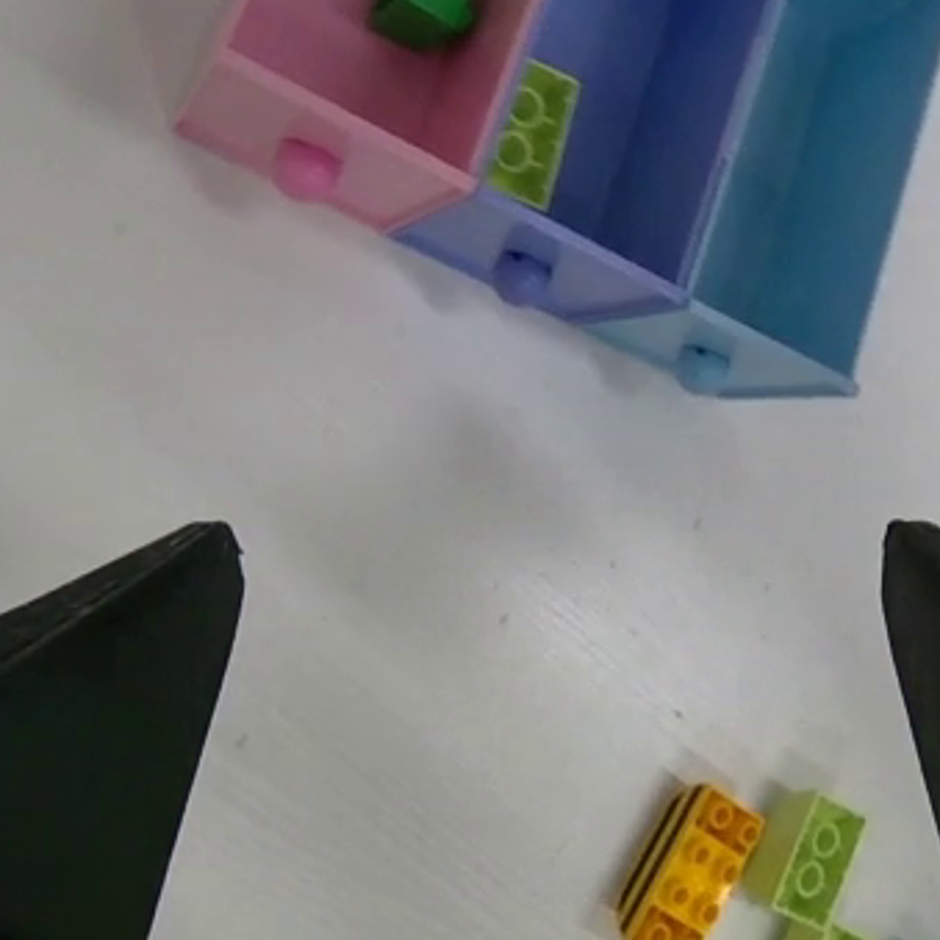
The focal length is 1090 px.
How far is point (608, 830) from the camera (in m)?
0.401
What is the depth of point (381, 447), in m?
0.360
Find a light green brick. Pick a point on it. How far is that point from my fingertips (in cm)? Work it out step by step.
Where the fingertips would meet: pixel (553, 547), depth ≈ 14.9 cm
Light green brick: pixel (799, 863), depth ≈ 42.1 cm
Ahead = object depth − fingertip depth = 42.1 − 14.9 = 27.2 cm
Right of the fingertips ≈ 8.6 cm
Down from the fingertips ≈ 15.3 cm
Total distance = √(ahead² + right² + down²) = √(27.2² + 8.6² + 15.3²) = 32.4 cm
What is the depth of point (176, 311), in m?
0.328
